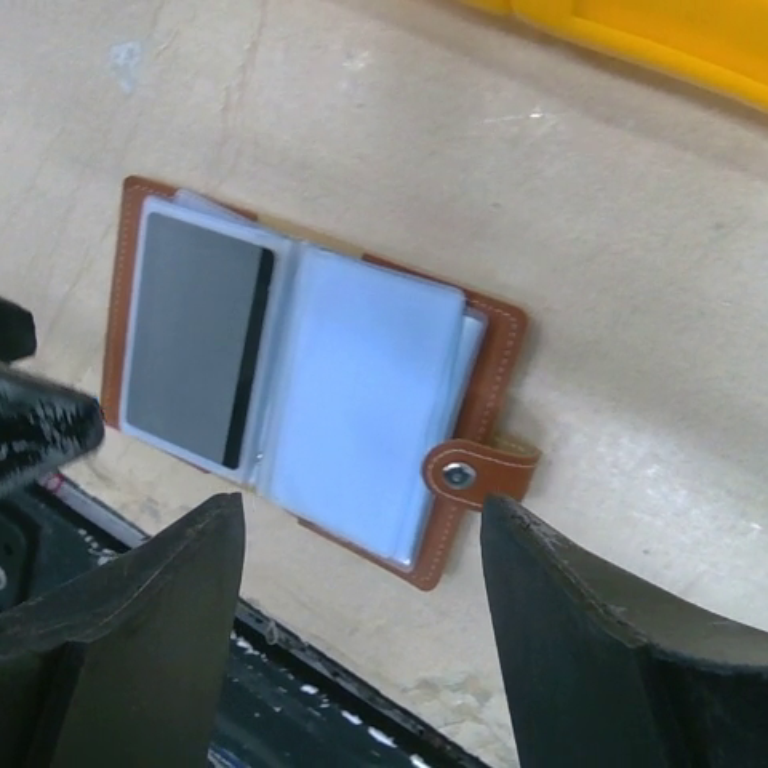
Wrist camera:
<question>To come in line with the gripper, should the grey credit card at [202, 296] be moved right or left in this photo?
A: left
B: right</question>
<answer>B</answer>
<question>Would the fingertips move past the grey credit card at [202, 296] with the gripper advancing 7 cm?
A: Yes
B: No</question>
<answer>B</answer>
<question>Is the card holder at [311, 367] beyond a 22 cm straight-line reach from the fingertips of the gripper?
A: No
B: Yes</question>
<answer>A</answer>
